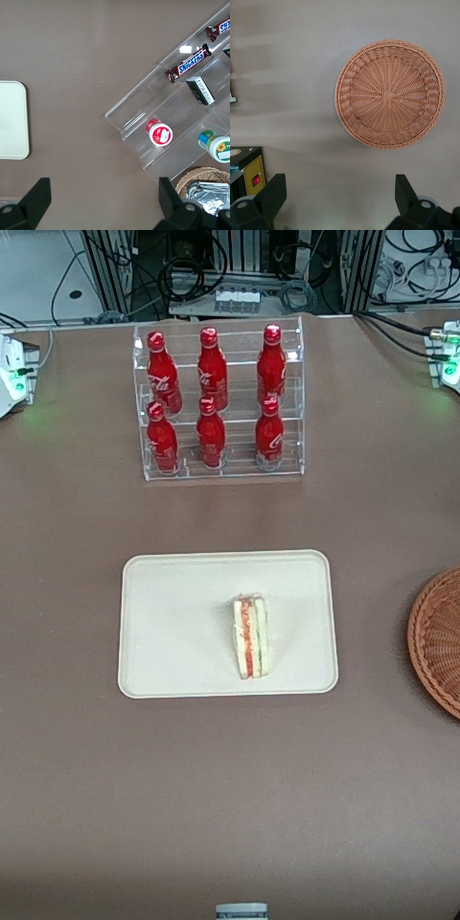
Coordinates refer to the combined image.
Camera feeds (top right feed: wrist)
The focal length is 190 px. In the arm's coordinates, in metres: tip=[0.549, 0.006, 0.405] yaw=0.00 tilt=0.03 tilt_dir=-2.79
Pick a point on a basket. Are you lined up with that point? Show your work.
Basket: at (389, 93)
Where the gripper would land: (355, 111)
Offset right in the picture ≈ 0.099 m
Offset up in the picture ≈ 0.052 m
Picture right, in the arm's axes = (cos(yaw), sin(yaw)) = (cos(0.00), sin(0.00)) = (1.000, 0.000)
Picture up, in the arm's axes = (-sin(yaw), cos(yaw)) = (0.000, 1.000)
Move = offset right * picture right + offset up * picture up = 0.099 * (1.000, 0.000) + 0.052 * (0.000, 1.000) = (0.099, 0.052) m
New position = tip + move = (0.549, 0.006) + (0.099, 0.052) = (0.648, 0.058) m
Distance to move = sqrt(0.099^2 + 0.052^2) = 0.112 m
Lined up (within 0.02 m)? 0.112 >= 0.02, so no
